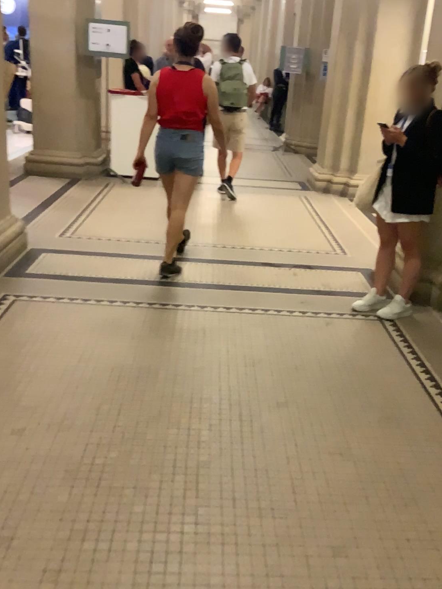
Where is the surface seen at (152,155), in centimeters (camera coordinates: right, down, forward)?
(-48, -98, 453)

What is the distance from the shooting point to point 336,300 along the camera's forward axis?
4306 millimetres

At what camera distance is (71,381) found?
3.03 meters

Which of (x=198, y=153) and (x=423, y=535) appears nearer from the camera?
(x=423, y=535)

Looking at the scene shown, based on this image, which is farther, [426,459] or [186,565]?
[426,459]

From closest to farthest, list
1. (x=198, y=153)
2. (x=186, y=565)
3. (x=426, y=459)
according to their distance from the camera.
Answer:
(x=186, y=565), (x=426, y=459), (x=198, y=153)

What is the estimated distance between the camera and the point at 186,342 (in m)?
3.53

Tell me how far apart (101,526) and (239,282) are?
262 cm

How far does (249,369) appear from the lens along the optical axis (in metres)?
3.26

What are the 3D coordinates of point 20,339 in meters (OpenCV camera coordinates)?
(-1.06, 0.24, 3.45)

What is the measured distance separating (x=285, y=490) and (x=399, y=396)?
39.1 inches

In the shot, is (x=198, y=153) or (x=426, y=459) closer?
(x=426, y=459)

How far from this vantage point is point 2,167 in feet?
14.5

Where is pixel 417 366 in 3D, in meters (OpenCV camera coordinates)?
(1.05, 0.39, 3.42)

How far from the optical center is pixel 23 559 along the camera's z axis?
1.95 meters

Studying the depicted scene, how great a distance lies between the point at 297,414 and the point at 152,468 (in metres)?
0.75

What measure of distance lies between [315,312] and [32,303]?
5.75ft

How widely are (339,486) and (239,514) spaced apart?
412mm

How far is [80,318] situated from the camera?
377 cm

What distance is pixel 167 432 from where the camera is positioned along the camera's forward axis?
2655mm

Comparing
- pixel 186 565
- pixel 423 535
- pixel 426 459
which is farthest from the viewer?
pixel 426 459

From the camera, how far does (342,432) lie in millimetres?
2737

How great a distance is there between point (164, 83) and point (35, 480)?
290 cm
